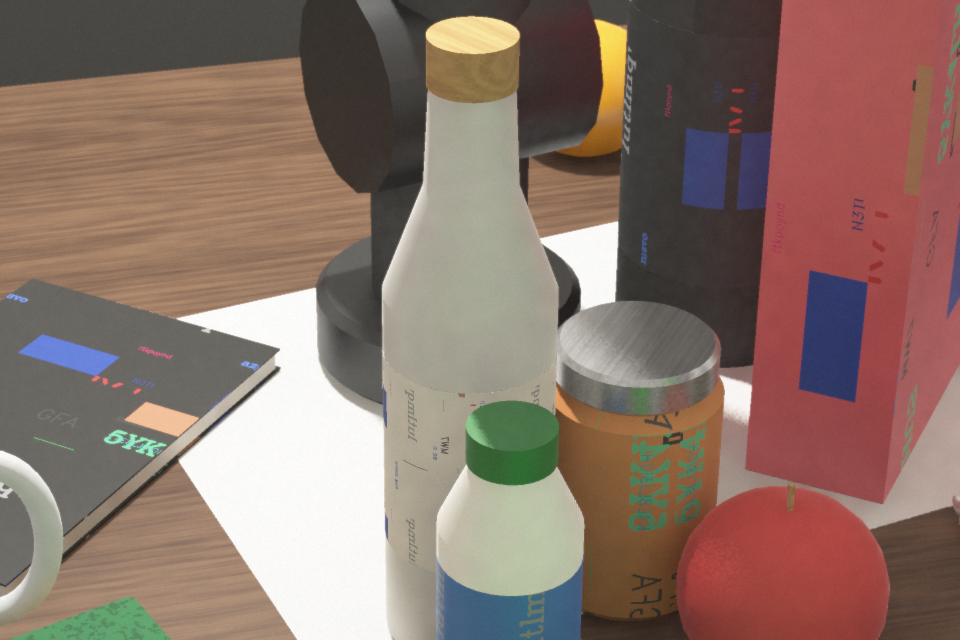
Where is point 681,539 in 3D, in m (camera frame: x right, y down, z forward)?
(0.072, 0.079, 0.841)

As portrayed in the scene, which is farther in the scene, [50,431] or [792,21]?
[50,431]

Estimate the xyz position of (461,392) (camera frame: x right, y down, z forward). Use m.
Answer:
(-0.006, 0.024, 0.779)

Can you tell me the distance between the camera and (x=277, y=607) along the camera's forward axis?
866 millimetres

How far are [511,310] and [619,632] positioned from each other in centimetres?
15.1

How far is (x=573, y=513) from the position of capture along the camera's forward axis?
76.0 cm

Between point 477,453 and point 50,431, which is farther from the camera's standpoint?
point 50,431

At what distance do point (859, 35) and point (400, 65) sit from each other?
0.179 m

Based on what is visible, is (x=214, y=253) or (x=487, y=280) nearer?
(x=487, y=280)

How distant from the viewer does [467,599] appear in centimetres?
75.9

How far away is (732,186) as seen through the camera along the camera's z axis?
973 mm

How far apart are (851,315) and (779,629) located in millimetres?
156

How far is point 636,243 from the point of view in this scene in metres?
1.010

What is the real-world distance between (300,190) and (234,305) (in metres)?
0.118

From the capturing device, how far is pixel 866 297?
887 millimetres

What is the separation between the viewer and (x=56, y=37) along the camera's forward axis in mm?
3523

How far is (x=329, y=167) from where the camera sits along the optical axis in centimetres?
118.3

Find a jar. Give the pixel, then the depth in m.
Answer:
(638, 447), 0.815 m
